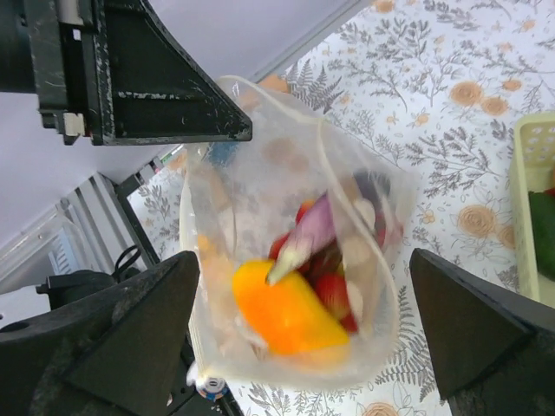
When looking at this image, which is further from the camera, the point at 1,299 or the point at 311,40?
the point at 311,40

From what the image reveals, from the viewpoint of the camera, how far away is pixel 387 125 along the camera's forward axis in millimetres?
499

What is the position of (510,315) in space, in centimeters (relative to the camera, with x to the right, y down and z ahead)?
(5.1, 2.3, 7.7)

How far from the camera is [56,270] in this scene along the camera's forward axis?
589 millimetres

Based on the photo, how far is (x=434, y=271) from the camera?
0.390ft

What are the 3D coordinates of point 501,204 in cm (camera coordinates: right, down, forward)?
(25.2, -0.4, 40.2)

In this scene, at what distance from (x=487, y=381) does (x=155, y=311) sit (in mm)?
89

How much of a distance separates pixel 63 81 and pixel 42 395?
13.8 cm

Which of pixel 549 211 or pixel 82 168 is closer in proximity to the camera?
pixel 549 211

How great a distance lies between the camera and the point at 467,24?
0.523 m

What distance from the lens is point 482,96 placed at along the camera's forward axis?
0.467m

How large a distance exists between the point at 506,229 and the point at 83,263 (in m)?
0.572

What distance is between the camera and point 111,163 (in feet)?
2.156

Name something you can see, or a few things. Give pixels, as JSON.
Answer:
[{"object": "zip-top bag", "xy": [297, 251]}]

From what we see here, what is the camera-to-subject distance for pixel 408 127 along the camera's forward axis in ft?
1.595

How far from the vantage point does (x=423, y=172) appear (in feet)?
1.484

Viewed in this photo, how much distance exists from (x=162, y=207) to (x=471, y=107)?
0.453 m

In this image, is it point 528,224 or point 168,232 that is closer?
point 528,224
